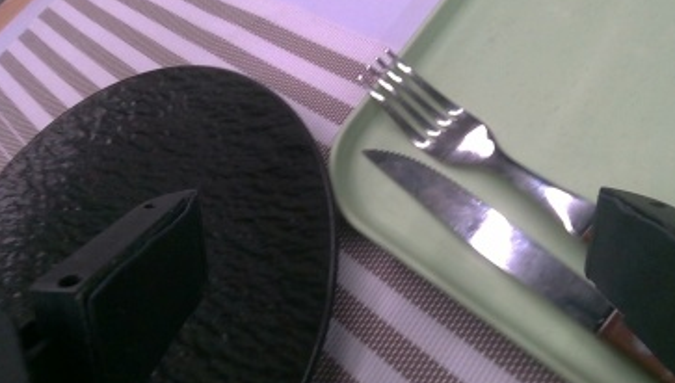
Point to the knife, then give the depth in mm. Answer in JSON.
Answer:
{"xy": [480, 231], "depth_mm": 148}

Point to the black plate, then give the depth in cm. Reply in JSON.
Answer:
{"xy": [250, 184], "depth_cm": 17.8}

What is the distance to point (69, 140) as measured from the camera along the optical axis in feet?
0.720

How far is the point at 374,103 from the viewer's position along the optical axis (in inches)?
6.93

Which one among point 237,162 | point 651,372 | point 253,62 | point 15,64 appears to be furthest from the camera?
point 15,64

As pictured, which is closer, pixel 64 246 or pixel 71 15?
pixel 64 246

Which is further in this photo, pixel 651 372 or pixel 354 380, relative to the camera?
pixel 354 380

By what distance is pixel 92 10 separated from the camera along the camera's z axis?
0.303 metres

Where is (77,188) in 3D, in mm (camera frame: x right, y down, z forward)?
(-134, -2, 212)

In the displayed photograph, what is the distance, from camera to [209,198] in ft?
0.614

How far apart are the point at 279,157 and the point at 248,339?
0.239 feet

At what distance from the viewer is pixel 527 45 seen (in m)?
0.170

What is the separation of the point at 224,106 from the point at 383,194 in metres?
0.088

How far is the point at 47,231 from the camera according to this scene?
20.7 centimetres

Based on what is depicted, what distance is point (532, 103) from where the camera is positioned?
6.31 inches

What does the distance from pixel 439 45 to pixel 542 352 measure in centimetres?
13.3

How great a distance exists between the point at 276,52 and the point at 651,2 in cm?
17.6

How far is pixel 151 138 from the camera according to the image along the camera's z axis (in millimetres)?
209

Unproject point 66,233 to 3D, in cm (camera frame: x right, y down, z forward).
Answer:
(-13.4, 2.1, 20.5)
